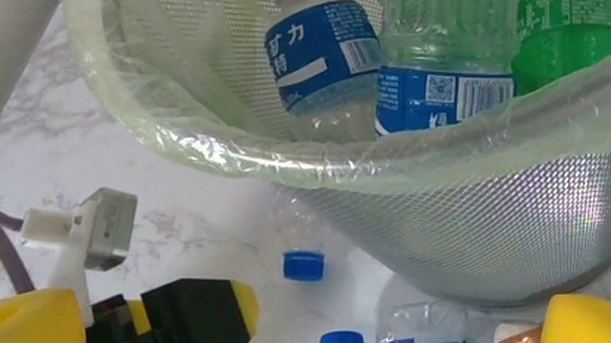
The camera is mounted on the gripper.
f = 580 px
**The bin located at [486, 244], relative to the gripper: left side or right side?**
right

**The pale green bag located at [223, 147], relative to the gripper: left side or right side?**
left

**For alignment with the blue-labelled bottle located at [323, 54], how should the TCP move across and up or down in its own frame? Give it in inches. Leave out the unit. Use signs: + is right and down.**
[0.2, 1.4]

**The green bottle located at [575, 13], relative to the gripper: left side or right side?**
right

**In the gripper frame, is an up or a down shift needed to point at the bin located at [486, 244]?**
down

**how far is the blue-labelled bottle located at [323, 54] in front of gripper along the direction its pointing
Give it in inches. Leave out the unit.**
8.7

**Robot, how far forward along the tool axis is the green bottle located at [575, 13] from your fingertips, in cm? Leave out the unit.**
19.4

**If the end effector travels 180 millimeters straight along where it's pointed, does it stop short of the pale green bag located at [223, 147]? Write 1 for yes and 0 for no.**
0

